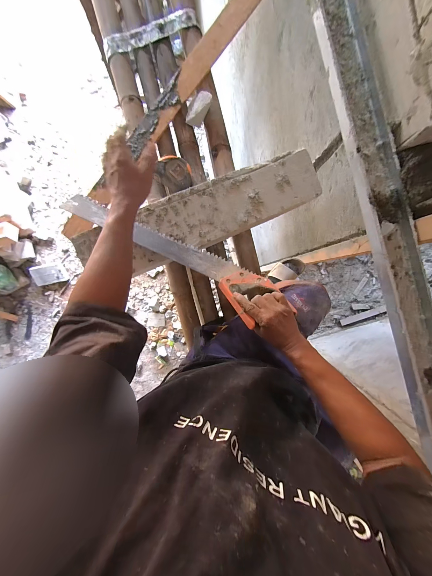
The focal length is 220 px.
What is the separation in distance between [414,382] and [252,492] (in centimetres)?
46.0

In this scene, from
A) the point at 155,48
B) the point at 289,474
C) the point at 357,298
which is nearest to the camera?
the point at 289,474

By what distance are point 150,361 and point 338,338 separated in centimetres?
194.1

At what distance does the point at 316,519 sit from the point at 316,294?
427mm

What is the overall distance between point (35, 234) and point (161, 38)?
238.8 centimetres

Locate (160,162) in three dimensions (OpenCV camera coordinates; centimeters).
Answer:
(-13.8, -31.2, 53.4)

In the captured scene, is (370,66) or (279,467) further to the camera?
(370,66)

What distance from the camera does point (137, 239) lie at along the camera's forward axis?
481 mm

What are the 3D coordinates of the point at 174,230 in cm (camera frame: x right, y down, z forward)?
(-9.8, -13.6, 50.9)

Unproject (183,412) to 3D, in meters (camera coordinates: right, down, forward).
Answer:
(-0.038, 0.145, 0.251)

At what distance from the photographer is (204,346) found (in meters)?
0.517

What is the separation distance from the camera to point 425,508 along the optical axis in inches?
8.72

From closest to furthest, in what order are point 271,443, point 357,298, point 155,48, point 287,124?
point 271,443, point 155,48, point 287,124, point 357,298

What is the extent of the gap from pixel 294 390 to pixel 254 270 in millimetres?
304

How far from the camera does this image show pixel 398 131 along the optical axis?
429mm

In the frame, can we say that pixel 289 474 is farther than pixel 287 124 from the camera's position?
No

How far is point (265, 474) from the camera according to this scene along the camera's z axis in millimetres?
220

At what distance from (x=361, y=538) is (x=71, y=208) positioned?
0.665 meters

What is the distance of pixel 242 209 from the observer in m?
0.507

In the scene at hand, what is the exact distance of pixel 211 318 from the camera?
0.609 meters

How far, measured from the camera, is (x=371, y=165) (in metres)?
0.456

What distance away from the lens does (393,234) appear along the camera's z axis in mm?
452

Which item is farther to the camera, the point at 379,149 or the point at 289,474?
the point at 379,149
